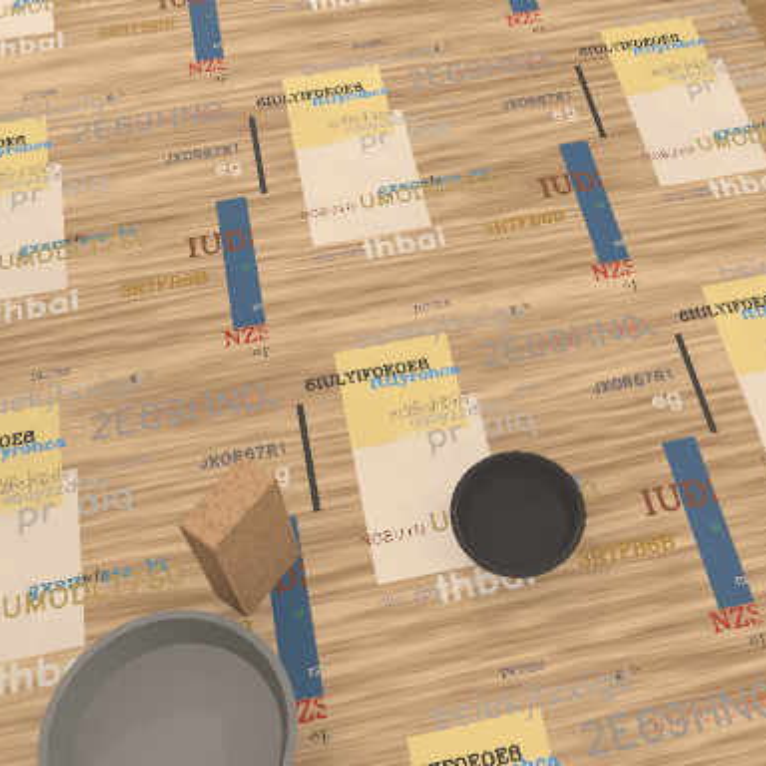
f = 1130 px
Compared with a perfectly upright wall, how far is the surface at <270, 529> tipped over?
0°.

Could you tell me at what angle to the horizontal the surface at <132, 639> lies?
74°.

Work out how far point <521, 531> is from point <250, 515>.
6 inches.

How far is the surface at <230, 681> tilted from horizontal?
0°.

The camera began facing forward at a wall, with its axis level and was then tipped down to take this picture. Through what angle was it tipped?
60°.

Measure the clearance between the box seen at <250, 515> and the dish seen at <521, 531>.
3 inches.

